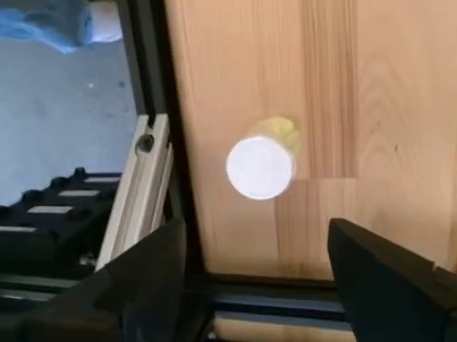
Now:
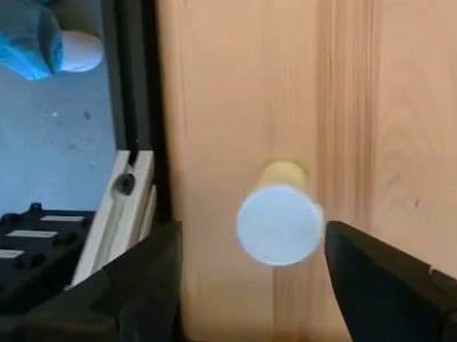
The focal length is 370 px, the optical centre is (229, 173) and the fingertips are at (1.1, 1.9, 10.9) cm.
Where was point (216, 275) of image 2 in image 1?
[226, 218]
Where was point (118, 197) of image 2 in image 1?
[140, 154]
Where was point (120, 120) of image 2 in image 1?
[138, 87]
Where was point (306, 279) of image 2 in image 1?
[303, 217]
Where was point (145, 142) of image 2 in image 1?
[160, 106]
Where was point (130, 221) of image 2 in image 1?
[151, 175]
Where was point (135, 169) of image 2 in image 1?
[153, 130]
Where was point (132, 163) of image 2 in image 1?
[151, 125]
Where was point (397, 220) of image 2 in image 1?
[379, 164]
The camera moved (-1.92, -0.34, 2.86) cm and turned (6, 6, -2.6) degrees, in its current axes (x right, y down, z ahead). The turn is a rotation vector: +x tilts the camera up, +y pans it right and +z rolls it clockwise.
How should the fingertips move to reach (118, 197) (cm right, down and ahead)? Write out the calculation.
Match in image 1: (140, 154)
Lens distortion: small
Corrected for the turn = (140, 154) rotated by (-6, -6, 2.6) degrees = (98, 188)
Shift in x = 98 - 118 = -20 px
Pixels from centre = 98 - 229 = -131 px
Depth = (focal length · move right - pixels from centre · move ahead) / shift = (370 · (-1.92) - (-131) · 2.86) / (-20) = (-710.4 - (-374.66)) / (-20) = -335.74 / (-20) = 16.8 cm
Right of the camera = (x - centre x) · depth / focal length = (118 - 229) · 16.8 / 370 = -5.0 cm
Down from the camera = (y - centre y) · depth / focal length = (197 - 173) · 16.8 / 370 = 1.1 cm
Offset = (right, down, depth) - fingertips = (-5.0, 1.1, 16.8) - (1.1, 1.9, 10.9) = (-6.1, -0.8, 5.9) cm
Between the fingers? no
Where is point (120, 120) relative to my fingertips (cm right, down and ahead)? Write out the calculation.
Match in image 1: (138, 87)
Lens distortion: small
Corrected for the turn = (138, 87) rotated by (-6, -6, 2.6) degrees = (101, 120)
Shift in x = 101 - 120 = -19 px
Pixels from centre = 101 - 229 = -128 px
Depth = (focal length · move right - pixels from centre · move ahead) / shift = (370 · (-1.92) - (-128) · 2.86) / (-19) = (-710.4 - (-366.08)) / (-19) = -344.32 / (-19) = 18.1 cm
Right of the camera = (x - centre x) · depth / focal length = (120 - 229) · 18.1 / 370 = -5.3 cm
Down from the camera = (y - centre y) · depth / focal length = (120 - 173) · 18.1 / 370 = -2.6 cm
Offset = (right, down, depth) - fingertips = (-5.3, -2.6, 18.1) - (1.1, 1.9, 10.9) = (-6.4, -4.5, 7.2) cm
Between the fingers? no
